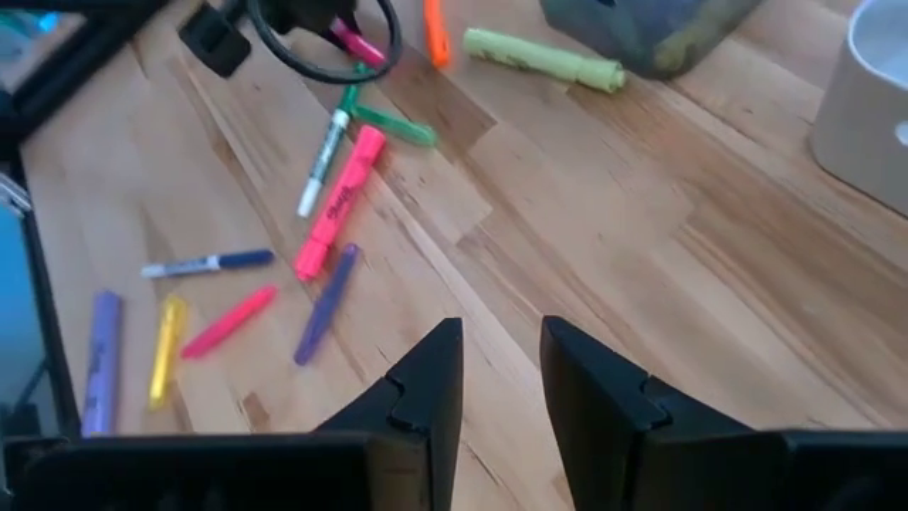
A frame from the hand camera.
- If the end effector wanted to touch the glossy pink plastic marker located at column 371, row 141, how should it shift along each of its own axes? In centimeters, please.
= left 7.9; up 1.6; forward 25.2
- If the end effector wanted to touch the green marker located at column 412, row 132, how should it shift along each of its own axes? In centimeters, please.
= left 4.9; up 2.2; forward 25.5
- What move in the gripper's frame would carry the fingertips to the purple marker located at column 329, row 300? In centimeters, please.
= left 10.3; down 8.4; forward 19.0
